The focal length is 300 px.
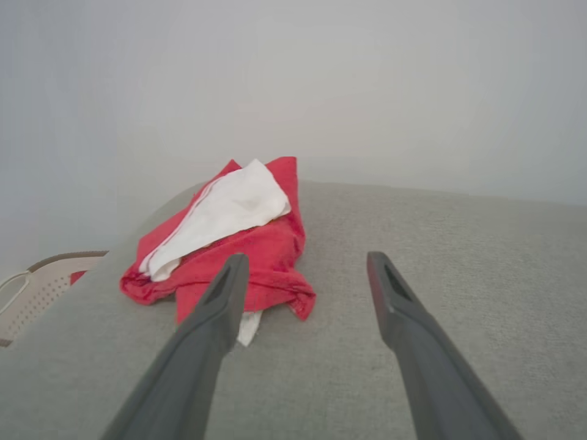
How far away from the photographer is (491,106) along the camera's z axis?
0.530m

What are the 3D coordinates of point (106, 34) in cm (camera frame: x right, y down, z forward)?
(-37.5, -37.2, 61.9)

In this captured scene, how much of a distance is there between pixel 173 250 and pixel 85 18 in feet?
2.096

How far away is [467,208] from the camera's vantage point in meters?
0.379

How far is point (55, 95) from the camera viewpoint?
713mm

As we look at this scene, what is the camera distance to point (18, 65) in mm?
645

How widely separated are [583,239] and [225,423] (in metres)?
0.402

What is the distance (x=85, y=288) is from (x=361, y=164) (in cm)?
52.3

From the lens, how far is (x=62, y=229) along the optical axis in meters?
0.763

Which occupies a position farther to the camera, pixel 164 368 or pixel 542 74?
pixel 542 74

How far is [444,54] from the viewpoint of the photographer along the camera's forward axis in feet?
1.668

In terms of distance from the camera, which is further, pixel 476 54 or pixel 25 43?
pixel 25 43

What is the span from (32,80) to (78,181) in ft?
0.796

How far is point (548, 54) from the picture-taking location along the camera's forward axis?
1.544ft

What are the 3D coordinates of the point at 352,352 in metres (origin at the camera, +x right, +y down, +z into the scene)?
(0.044, 0.100, 0.218)

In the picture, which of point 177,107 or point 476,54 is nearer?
point 476,54

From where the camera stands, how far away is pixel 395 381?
19.7 cm

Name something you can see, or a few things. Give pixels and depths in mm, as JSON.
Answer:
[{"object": "garment", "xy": [264, 256], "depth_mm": 236}, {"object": "basket", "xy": [25, 294], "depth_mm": 658}]
